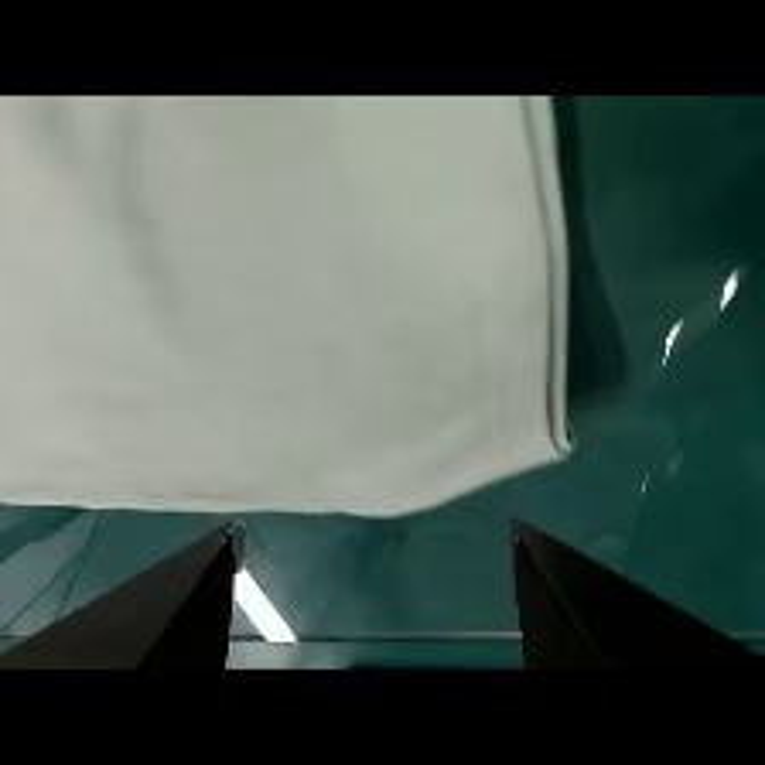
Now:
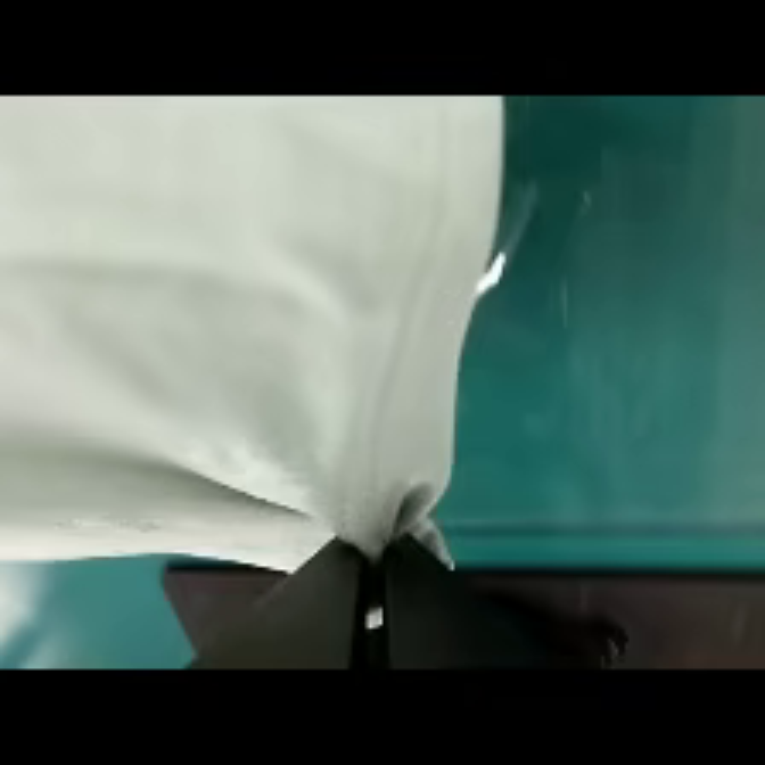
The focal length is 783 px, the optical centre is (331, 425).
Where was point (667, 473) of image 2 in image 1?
out of view
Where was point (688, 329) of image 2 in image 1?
out of view
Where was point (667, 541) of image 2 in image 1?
out of view
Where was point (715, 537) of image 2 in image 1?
out of view
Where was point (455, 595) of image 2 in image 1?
on the gripper
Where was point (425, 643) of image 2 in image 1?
on the gripper
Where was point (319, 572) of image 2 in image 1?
on the gripper
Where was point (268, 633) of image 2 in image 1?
on the gripper
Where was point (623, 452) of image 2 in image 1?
out of view
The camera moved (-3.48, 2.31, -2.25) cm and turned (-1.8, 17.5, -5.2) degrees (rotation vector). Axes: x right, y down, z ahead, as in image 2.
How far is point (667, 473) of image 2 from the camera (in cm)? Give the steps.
Same point in image 1: out of view, so can't triangulate
Depth by eye: about 26.2 cm
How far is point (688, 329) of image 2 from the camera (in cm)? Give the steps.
Same point in image 1: out of view, so can't triangulate
Depth by eye: about 23.3 cm
